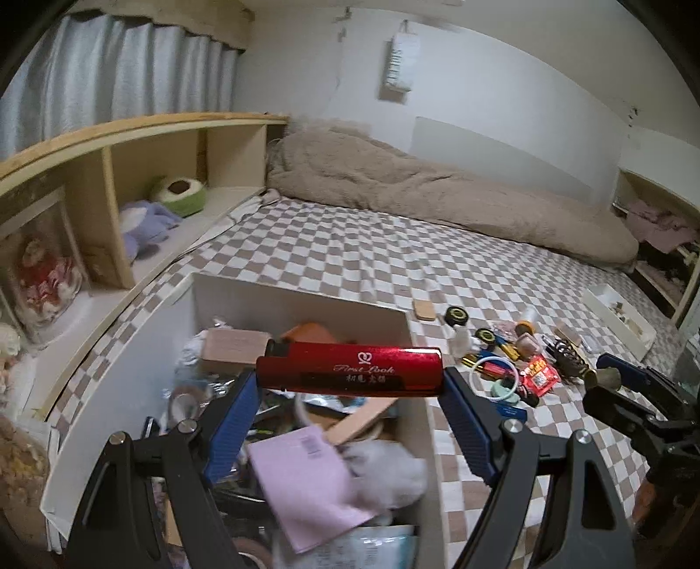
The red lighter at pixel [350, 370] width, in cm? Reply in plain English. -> To fit around the red lighter at pixel [350, 370], the fingers should spread 2.2 cm.
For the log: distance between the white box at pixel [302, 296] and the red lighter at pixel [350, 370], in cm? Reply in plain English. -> A string stretched from the white box at pixel [302, 296] to the red lighter at pixel [350, 370] would measure 19.7 cm.
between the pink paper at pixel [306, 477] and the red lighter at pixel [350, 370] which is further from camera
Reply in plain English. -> Between the pink paper at pixel [306, 477] and the red lighter at pixel [350, 370], the more distant from the lens is the pink paper.
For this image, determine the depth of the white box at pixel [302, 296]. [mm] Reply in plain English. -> The depth of the white box at pixel [302, 296] is 295 mm.
